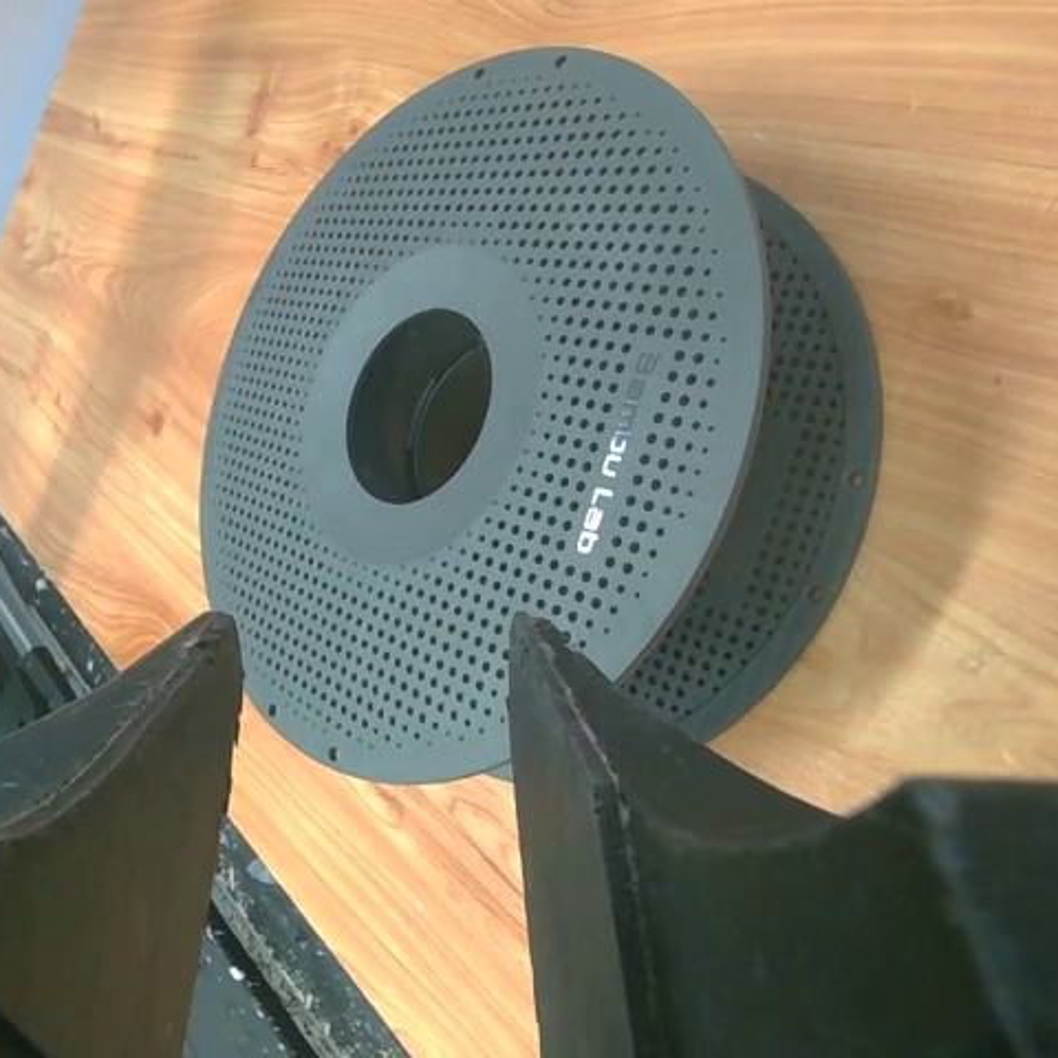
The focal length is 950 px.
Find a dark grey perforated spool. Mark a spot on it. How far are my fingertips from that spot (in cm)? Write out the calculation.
Where the fingertips would meet: pixel (362, 638), depth ≈ 14.9 cm
Dark grey perforated spool: pixel (530, 230), depth ≈ 23.6 cm
Ahead = object depth - fingertip depth = 23.6 - 14.9 = 8.7 cm
Right of the fingertips ≈ 3.8 cm
Down from the fingertips ≈ -9.1 cm
Straight-line distance = √(ahead² + right² + down²) = √(8.7² + 3.8² + (-9.1)²) = 13.2 cm
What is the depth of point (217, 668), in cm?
13.2
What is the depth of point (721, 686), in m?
0.24
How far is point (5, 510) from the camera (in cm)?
61.4
